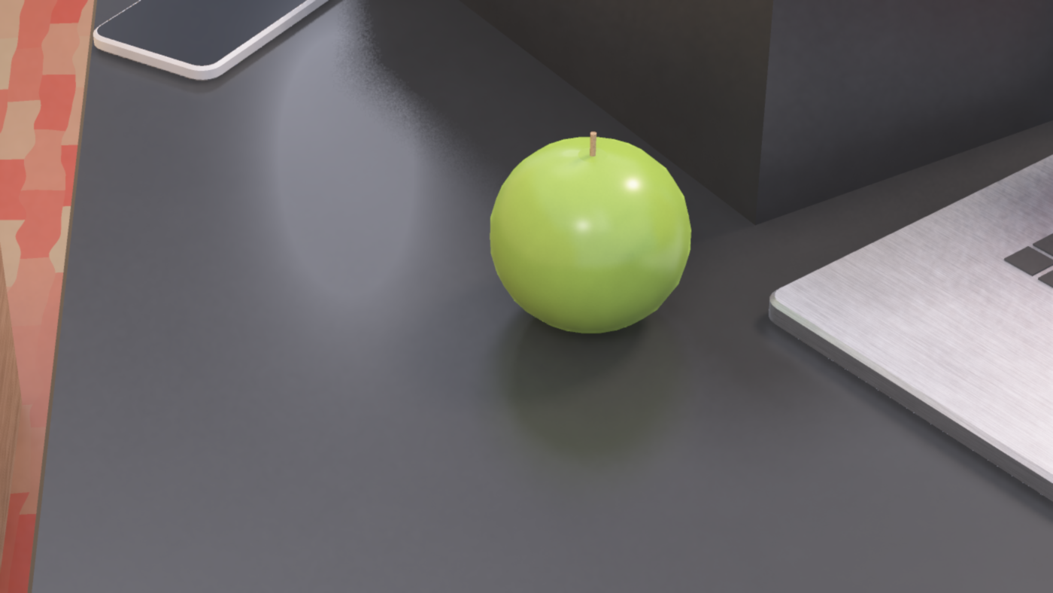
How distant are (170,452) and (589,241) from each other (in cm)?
18.5

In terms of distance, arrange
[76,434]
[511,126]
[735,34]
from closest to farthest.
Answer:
1. [76,434]
2. [735,34]
3. [511,126]

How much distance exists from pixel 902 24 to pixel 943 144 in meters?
0.081

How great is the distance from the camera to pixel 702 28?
104.0cm

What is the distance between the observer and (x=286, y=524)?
87.5cm

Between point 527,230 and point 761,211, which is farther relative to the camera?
point 761,211

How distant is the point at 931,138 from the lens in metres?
1.089

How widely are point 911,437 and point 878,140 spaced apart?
0.194 meters

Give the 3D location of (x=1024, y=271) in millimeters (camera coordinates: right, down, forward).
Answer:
(214, -11, 1001)

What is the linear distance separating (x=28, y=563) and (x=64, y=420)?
97.1 centimetres

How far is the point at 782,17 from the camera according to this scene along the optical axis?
996 mm

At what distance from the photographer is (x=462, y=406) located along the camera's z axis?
0.937 m

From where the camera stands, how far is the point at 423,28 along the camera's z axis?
1203mm

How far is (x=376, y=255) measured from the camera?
1.027 m

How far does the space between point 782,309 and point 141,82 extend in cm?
36.3

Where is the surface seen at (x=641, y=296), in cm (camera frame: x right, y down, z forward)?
(4.7, 0.0, 94.6)

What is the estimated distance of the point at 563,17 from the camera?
1.142 meters

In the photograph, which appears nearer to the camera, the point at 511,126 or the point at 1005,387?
the point at 1005,387

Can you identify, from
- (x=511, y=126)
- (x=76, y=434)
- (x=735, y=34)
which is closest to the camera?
(x=76, y=434)

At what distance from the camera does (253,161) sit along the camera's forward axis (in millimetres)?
1092

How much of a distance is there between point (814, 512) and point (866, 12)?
9.92 inches

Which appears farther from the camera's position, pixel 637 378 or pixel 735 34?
pixel 735 34

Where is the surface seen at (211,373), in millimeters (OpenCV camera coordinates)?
(-129, 32, 953)
